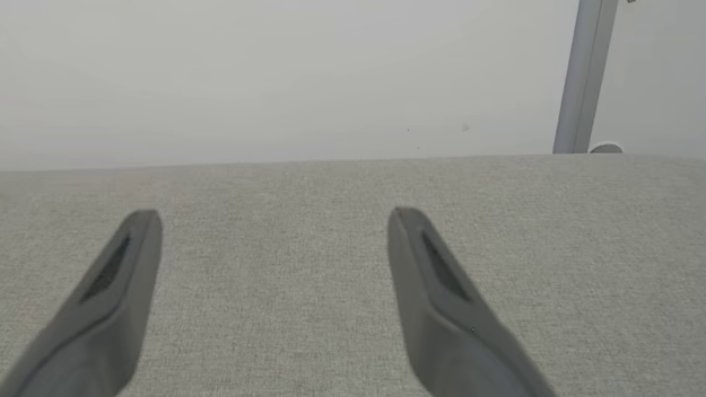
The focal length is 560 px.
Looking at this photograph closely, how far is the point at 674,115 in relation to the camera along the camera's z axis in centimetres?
75.2

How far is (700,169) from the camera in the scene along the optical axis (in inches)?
19.79

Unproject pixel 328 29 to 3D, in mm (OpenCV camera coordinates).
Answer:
(-26, -180, 588)

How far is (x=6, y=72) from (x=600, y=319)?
0.613 metres

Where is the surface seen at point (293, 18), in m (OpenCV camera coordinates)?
(-0.062, -0.191, 0.578)

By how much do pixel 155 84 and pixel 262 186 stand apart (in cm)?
25.1

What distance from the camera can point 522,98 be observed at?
25.63 inches

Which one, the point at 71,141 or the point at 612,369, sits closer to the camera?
the point at 612,369

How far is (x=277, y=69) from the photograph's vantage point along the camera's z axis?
1.992 ft

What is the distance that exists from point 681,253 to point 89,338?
388 mm

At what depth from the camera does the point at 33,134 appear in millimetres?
620

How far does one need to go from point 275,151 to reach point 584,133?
386 mm

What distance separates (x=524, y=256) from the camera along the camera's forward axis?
370 millimetres

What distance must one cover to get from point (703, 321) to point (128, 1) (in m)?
0.544

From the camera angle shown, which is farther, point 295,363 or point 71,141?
point 71,141

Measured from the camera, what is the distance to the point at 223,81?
23.96 inches

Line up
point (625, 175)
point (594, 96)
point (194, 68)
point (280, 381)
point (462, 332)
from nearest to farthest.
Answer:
point (462, 332)
point (280, 381)
point (625, 175)
point (194, 68)
point (594, 96)

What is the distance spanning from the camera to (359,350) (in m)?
0.300

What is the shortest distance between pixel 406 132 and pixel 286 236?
0.318 m

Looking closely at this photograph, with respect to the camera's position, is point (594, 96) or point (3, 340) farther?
point (594, 96)

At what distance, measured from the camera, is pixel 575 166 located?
19.22 inches

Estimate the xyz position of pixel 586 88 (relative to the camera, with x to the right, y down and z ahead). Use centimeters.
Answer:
(27.7, -13.4, 71.2)

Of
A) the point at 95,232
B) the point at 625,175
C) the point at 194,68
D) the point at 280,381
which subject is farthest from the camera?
the point at 194,68
